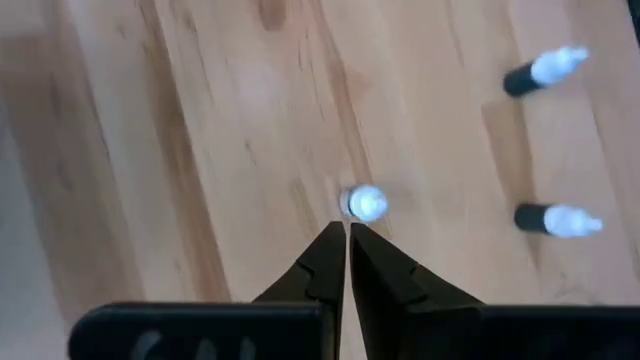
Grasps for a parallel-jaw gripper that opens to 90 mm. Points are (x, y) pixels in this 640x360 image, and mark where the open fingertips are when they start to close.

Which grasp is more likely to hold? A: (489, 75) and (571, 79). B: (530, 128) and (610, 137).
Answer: A

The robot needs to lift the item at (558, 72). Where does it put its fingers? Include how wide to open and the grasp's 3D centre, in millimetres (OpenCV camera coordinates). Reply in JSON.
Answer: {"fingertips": [[515, 48], [543, 108]], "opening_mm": 41, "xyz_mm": [128, -64, 198]}

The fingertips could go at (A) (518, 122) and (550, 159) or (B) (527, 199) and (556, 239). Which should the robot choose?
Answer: B

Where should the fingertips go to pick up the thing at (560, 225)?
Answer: [[540, 252], [543, 187]]

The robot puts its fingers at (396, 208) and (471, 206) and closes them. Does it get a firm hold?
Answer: No

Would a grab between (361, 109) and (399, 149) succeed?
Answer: No

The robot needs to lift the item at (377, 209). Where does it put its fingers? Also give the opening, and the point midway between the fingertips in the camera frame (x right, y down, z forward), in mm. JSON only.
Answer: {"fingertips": [[331, 225], [388, 181]], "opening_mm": 41, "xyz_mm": [21, 11, 183]}

